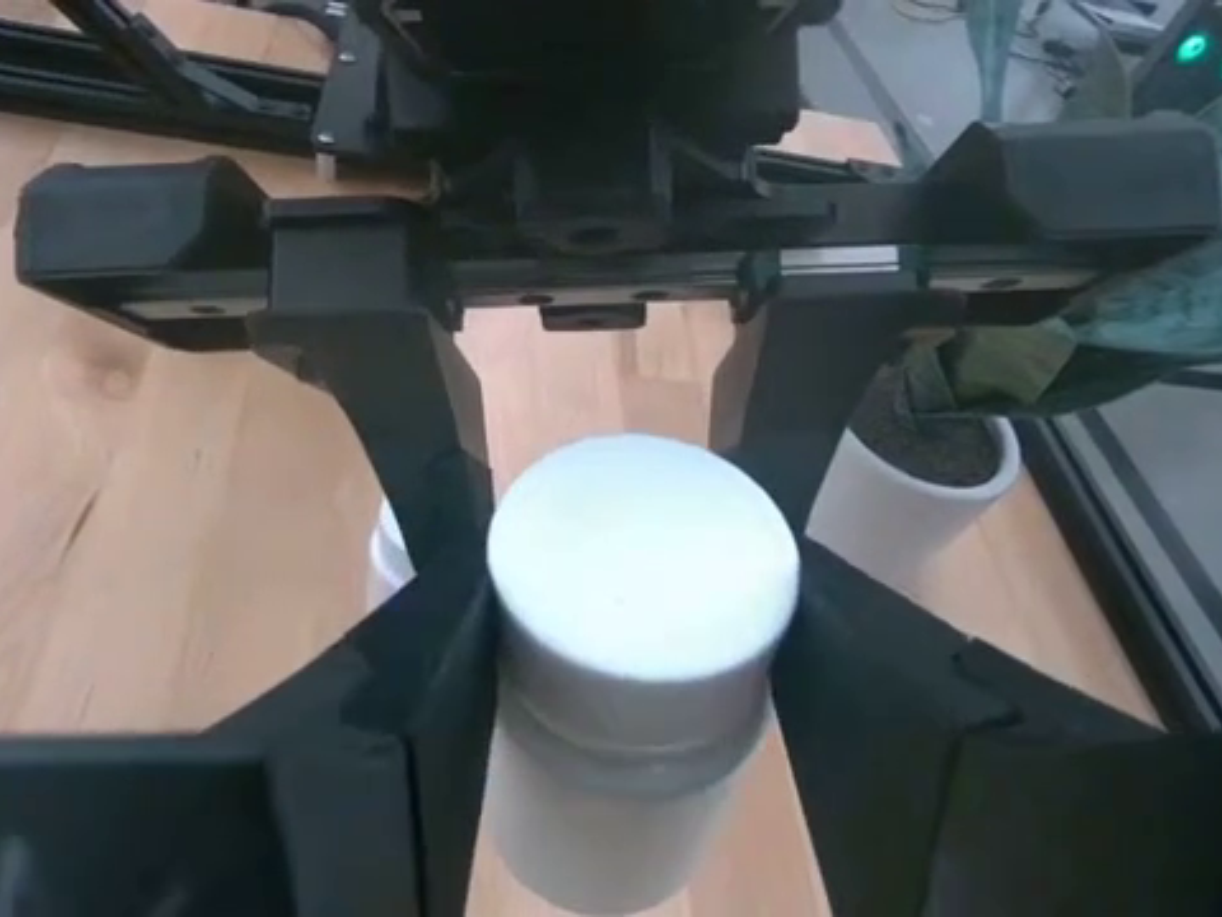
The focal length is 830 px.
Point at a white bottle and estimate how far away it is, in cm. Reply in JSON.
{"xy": [640, 548], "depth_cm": 9.5}
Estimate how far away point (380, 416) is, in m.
0.143
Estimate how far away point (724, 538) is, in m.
0.097
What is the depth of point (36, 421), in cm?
35.6
